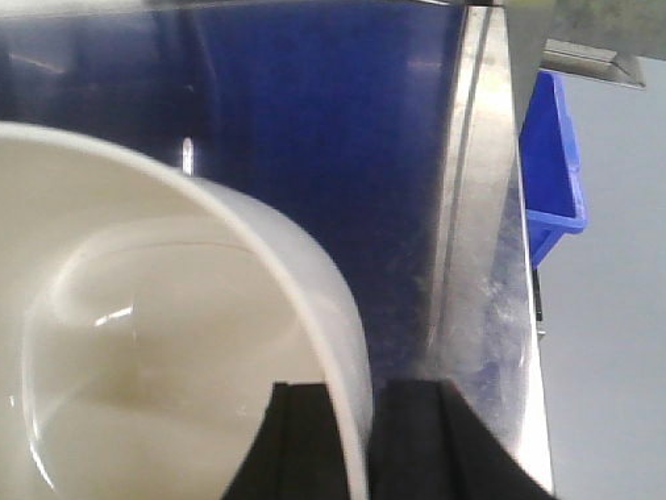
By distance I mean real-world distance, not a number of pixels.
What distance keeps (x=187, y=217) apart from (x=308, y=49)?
13.02 inches

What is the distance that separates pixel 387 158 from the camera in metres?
0.396

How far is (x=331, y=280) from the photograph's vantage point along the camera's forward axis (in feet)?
0.411

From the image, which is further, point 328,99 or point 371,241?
point 328,99

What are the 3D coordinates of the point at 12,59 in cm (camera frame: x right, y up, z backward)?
(-21.0, 12.5, -44.3)

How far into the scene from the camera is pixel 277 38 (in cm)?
47.0

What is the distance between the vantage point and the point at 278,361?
170mm

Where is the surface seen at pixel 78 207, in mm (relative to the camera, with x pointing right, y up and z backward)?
(-57, 10, -150)

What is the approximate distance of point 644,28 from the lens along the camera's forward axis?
1.859 feet

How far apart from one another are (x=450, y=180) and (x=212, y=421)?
0.250 metres

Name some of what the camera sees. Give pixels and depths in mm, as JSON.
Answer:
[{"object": "white bin", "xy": [113, 353], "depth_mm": 177}]

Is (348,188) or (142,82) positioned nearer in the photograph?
(348,188)

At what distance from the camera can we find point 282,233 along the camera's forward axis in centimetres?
11.6

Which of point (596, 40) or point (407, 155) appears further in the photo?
point (596, 40)

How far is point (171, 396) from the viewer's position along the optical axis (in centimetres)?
17.6

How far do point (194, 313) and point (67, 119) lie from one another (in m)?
0.285

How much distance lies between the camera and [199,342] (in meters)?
0.175

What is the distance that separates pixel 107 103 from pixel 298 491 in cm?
38.7
